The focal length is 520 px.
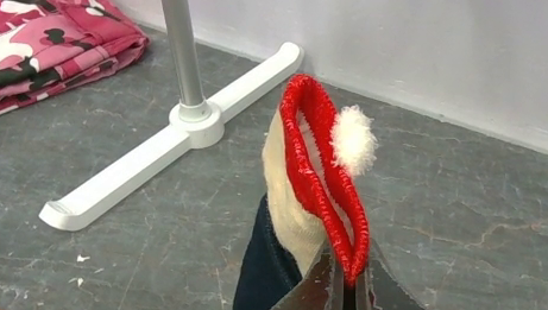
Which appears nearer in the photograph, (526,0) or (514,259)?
(514,259)

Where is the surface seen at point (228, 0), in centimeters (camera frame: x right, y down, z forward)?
(-5.6, -20.6, 72.2)

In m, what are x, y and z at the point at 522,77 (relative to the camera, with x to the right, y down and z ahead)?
(0.286, -0.090, 0.560)

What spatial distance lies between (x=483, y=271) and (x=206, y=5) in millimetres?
519

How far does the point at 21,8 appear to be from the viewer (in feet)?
2.482

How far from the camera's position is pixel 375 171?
55.4cm

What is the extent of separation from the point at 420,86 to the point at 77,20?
45.4 centimetres

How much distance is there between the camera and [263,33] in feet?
2.377

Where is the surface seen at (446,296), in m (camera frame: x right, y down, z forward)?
(0.154, 0.127, 0.435)

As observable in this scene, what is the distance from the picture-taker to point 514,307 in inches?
16.58

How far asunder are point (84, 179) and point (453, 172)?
391mm

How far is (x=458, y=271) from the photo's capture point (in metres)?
0.453

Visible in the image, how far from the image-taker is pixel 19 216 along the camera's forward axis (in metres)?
0.532

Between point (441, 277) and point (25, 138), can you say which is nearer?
point (441, 277)

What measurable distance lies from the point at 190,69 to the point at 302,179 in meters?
0.438

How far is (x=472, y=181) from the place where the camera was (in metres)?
0.537

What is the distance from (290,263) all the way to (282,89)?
508 millimetres

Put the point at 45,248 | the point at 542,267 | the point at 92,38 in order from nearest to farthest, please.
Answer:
the point at 542,267 → the point at 45,248 → the point at 92,38

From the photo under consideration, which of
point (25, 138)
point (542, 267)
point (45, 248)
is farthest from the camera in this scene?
point (25, 138)

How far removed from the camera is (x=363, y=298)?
0.094 meters

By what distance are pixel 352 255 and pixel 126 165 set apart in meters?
0.460

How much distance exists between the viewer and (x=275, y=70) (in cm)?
66.9

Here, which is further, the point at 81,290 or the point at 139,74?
the point at 139,74
